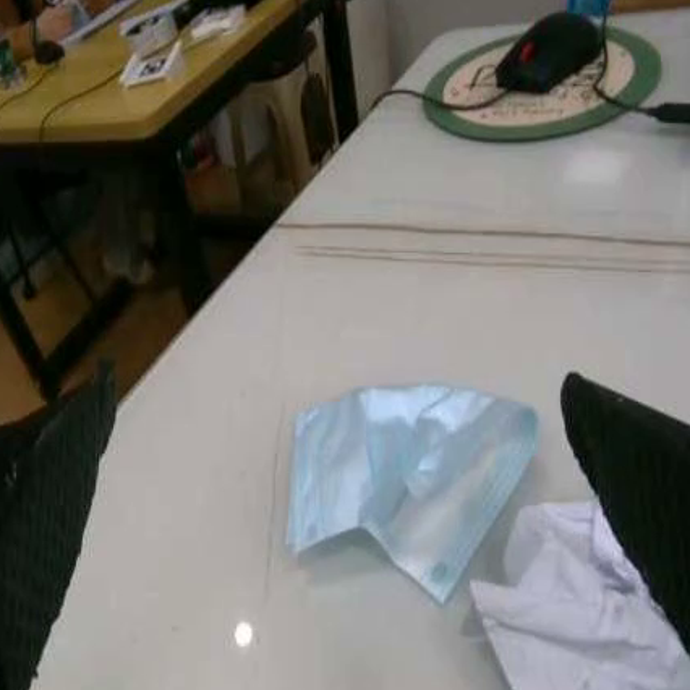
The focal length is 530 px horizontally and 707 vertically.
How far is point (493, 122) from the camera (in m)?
0.496
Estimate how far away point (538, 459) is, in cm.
27.5
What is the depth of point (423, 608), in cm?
24.4
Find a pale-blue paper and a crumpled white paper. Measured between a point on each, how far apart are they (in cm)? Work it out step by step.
Pale-blue paper: at (408, 473), depth ≈ 28.5 cm
Crumpled white paper: at (580, 637), depth ≈ 21.9 cm
Gap across the image ≈ 7.2 cm
Depth gap = 28.5 - 21.9 = 6.6 cm
Straight-line distance = sqrt(gap across the image^2 + depth gap^2) = sqrt(7.2^2 + 6.6^2) = 9.8 cm
